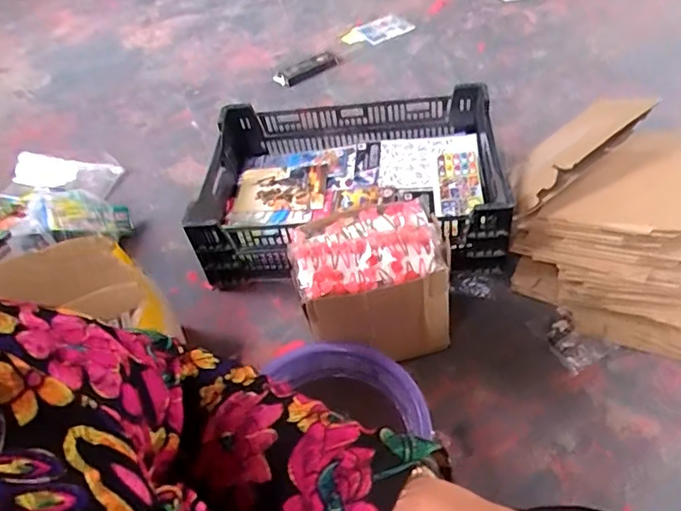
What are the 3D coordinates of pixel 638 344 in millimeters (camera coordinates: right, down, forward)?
(504, 151, 908)

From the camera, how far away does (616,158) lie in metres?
0.913

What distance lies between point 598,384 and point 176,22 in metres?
2.365

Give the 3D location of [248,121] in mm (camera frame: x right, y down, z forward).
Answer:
(-216, -316, 1264)

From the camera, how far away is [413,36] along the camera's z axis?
5.699 ft

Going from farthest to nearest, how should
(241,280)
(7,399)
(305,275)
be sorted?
(241,280) > (305,275) > (7,399)

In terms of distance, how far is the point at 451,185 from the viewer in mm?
1128

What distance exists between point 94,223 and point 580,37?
138.0cm

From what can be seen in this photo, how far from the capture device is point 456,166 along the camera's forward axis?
3.778 ft

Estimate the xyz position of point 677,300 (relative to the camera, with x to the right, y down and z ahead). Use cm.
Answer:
(53.6, 7.1, 85.4)

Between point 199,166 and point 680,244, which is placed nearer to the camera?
point 680,244

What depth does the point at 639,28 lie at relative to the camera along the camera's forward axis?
1.507 metres

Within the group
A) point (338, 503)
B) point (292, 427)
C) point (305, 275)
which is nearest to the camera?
point (338, 503)

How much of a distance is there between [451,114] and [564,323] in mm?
541

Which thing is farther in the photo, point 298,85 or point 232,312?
point 298,85

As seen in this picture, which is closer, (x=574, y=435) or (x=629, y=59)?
(x=574, y=435)

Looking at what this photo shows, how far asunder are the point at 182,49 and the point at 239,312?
1205 mm

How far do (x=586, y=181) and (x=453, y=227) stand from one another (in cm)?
23.8

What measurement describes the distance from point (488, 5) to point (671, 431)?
1.506 meters

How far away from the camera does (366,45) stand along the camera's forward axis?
5.526 feet

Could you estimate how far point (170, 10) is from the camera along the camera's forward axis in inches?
91.71

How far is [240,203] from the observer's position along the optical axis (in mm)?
1225

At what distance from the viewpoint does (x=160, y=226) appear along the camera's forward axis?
50.04 inches
